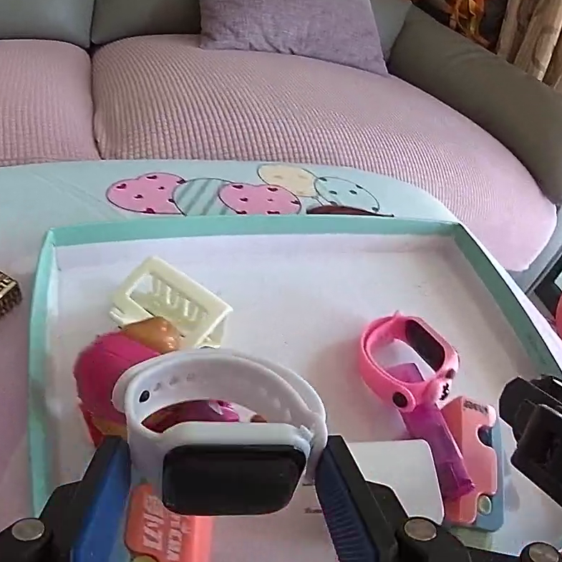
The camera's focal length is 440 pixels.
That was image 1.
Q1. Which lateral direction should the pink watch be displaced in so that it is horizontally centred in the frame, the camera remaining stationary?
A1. left

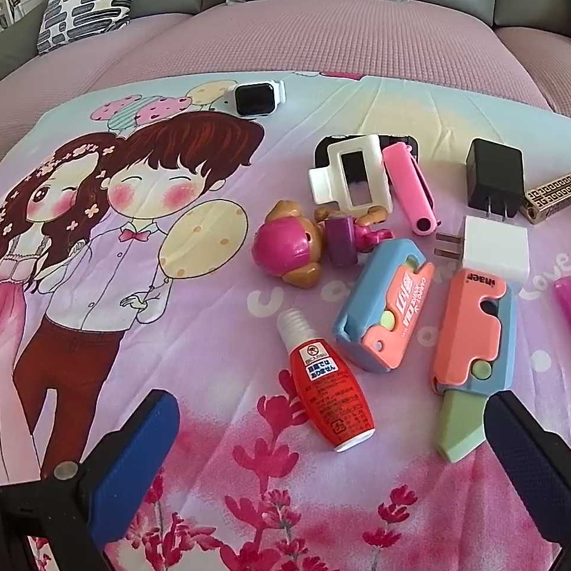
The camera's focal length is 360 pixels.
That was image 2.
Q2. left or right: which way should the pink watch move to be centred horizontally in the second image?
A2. left

